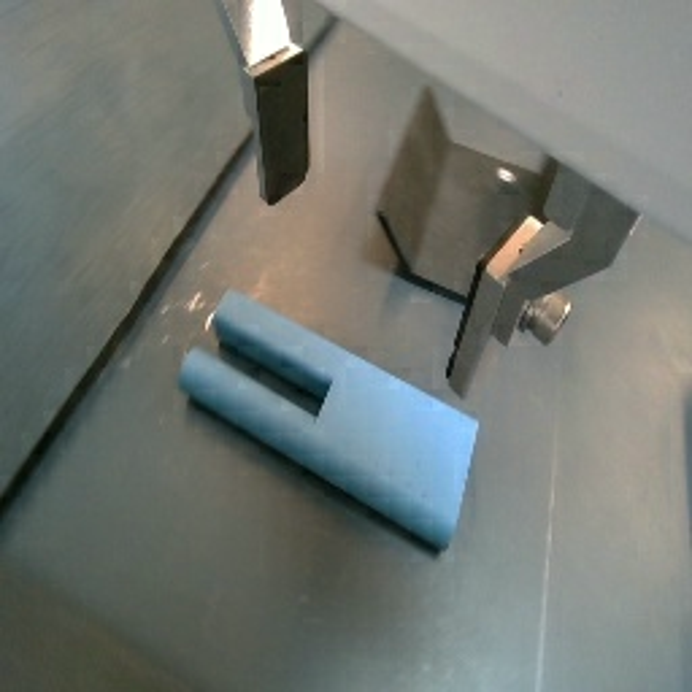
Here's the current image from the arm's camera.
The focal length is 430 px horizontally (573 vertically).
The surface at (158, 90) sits 28.0 centimetres from the camera.
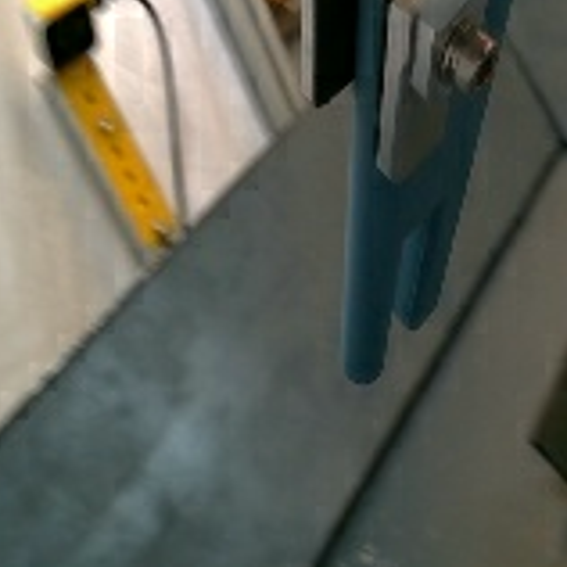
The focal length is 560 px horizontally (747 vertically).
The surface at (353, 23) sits 13.8 centimetres from the camera.
